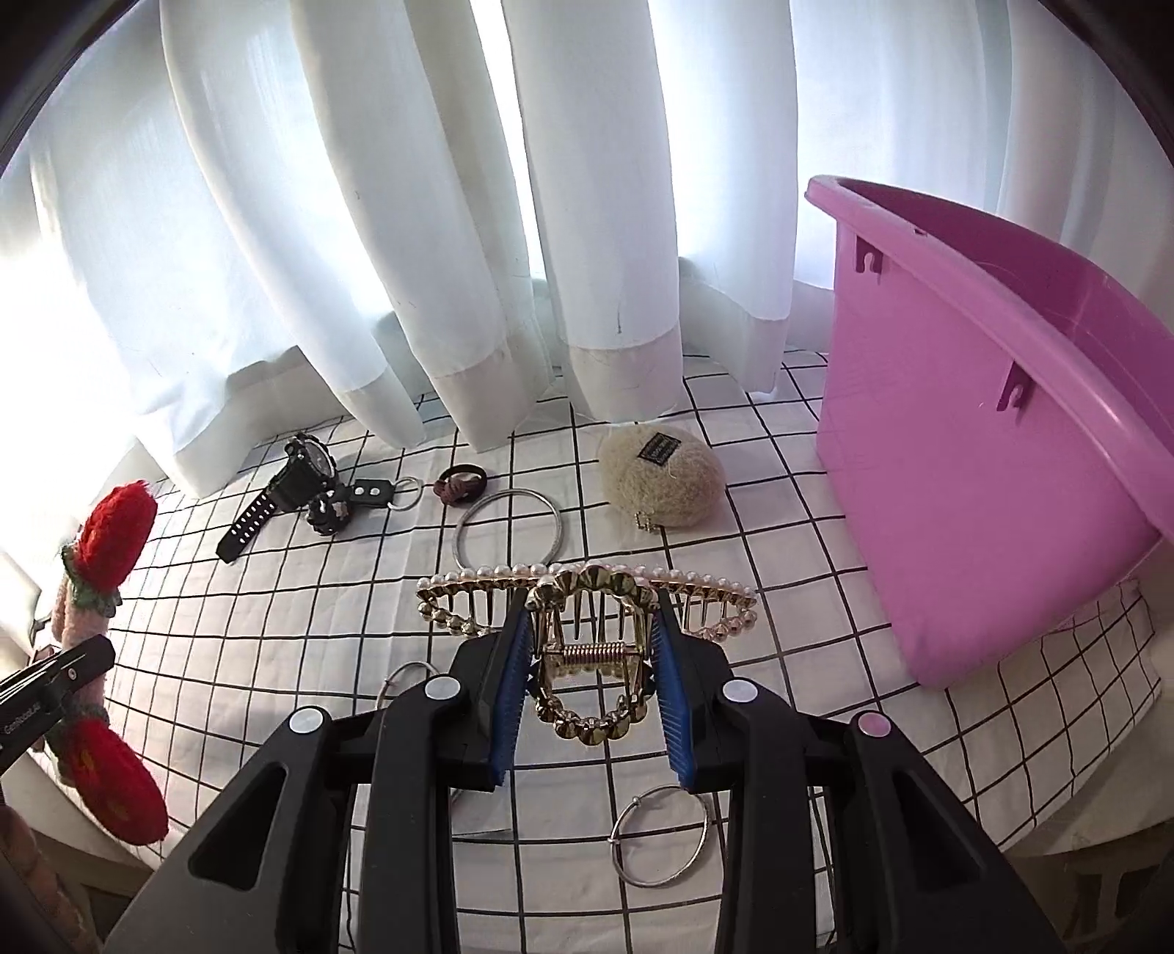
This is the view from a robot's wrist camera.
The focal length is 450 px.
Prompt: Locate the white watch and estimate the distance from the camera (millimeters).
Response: I'd need a view that shows the white watch, and this one doesn't.

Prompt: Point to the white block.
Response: This image doesn't seem to have a white block in it.

Prompt: The beige fluffy pouch: how wide (millimeters)?
Response: 71 mm.

Prompt: Point to a black watch, then give the depth in millimeters.
Response: (287, 485), 283 mm

